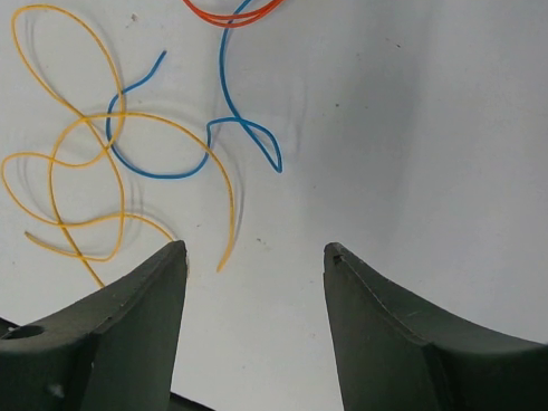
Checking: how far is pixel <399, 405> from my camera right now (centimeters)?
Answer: About 7.1 centimeters.
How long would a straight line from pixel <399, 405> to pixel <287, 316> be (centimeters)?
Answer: About 19.5 centimeters.
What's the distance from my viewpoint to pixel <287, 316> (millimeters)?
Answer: About 263 millimeters.
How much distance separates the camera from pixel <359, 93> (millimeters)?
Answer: About 213 millimeters.
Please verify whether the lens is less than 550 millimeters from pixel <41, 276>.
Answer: Yes.
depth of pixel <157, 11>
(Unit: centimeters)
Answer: About 23.6 centimeters.
